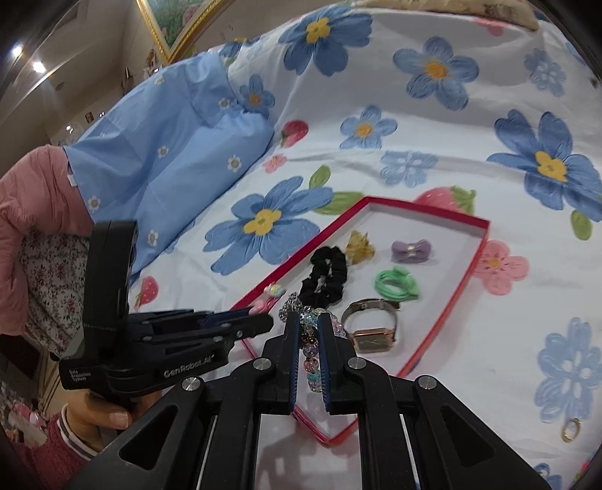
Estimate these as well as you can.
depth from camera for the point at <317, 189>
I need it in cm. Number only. 45.7
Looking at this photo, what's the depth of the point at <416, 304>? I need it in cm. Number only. 21.7
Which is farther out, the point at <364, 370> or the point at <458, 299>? point at <458, 299>
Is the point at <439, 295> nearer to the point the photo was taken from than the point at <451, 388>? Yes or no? No
